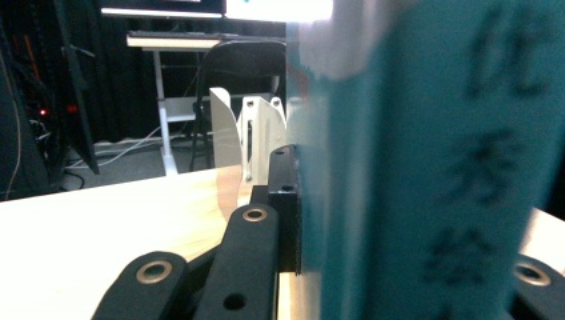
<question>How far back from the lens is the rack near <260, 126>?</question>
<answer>Around 40.1 centimeters.</answer>
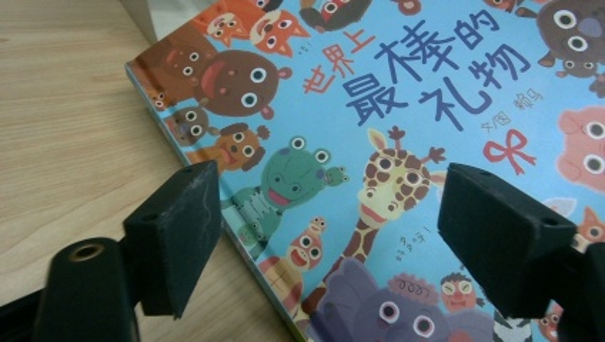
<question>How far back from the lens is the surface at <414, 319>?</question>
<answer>Around 13.8 centimeters.</answer>
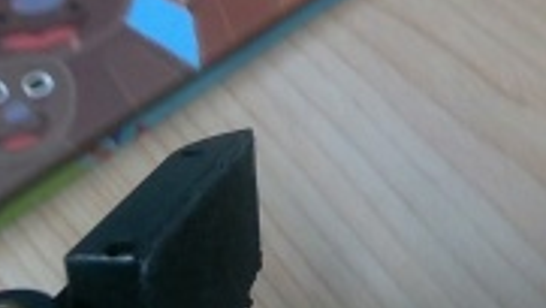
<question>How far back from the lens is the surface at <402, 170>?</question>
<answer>Around 15.7 centimeters.</answer>
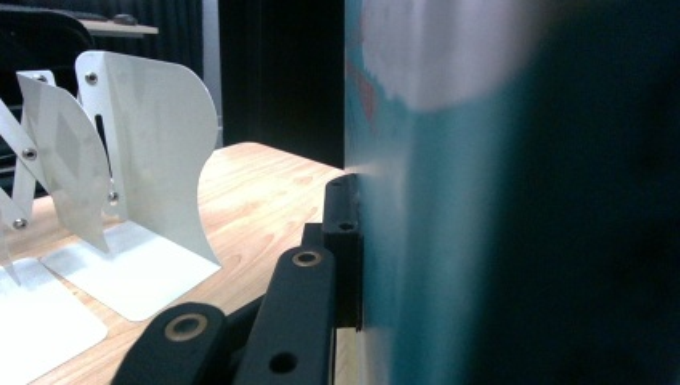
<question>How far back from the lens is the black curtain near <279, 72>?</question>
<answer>Around 131.3 centimeters.</answer>
